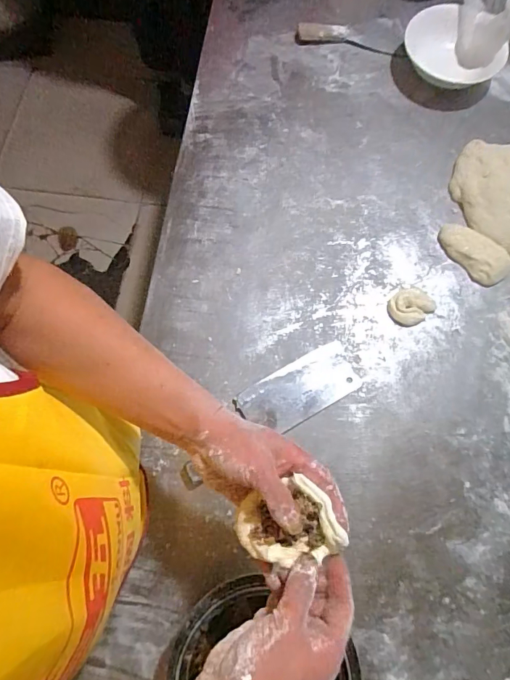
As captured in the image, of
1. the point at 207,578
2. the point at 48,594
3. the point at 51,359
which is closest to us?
the point at 48,594

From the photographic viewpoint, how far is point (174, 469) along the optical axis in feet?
1.842

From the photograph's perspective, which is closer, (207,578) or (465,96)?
(207,578)

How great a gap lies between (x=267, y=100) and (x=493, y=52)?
39.0cm

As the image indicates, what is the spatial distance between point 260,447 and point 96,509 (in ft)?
0.467

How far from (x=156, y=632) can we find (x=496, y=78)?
3.201 feet

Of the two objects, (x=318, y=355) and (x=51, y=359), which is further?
(x=318, y=355)

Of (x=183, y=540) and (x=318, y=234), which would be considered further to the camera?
(x=318, y=234)

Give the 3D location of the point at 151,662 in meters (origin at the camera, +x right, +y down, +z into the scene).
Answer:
(-0.123, 0.387, 0.501)

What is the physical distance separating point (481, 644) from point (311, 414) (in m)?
0.350

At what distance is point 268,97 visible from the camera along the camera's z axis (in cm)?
71.3

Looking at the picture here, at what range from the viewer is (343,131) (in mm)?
693

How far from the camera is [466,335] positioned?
59.8cm

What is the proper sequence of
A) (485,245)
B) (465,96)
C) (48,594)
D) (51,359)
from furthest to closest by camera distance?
1. (465,96)
2. (485,245)
3. (51,359)
4. (48,594)

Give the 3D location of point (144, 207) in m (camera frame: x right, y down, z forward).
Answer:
(-0.423, -0.511, 1.601)

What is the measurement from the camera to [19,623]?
0.800 feet

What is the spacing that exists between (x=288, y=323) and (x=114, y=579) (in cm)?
38.1

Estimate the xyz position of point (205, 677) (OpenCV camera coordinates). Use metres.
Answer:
(-0.034, 0.240, 0.294)

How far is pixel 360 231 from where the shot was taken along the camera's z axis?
64.6cm

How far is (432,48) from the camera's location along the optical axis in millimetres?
695

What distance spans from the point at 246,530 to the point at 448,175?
62.1cm

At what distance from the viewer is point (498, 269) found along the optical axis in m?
0.610

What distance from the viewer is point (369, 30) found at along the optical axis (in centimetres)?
72.3
